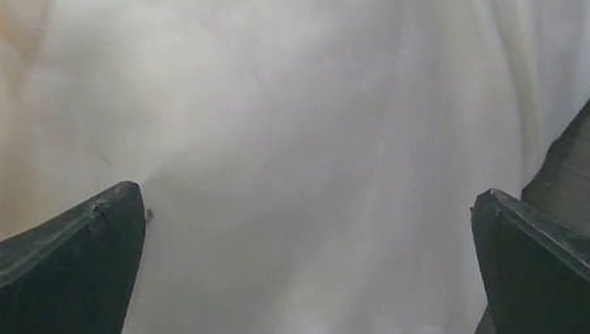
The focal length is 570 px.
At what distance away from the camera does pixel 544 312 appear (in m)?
0.103

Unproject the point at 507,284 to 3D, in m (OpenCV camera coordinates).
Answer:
(0.047, 0.026, 0.124)

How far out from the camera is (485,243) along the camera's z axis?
13.9 centimetres

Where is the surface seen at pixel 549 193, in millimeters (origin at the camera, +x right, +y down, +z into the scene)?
(171, 18, 374)

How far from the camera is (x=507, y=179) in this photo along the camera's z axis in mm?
282

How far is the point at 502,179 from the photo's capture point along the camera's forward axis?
28.1 centimetres

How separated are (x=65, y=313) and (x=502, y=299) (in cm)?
9.1

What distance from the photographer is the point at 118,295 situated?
0.441 feet

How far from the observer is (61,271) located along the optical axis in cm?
10.5

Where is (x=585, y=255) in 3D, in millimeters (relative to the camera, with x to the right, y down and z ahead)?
(49, 15, 95)

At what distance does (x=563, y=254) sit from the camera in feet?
0.315

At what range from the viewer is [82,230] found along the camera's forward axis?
0.114m

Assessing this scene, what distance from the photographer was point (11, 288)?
0.088m
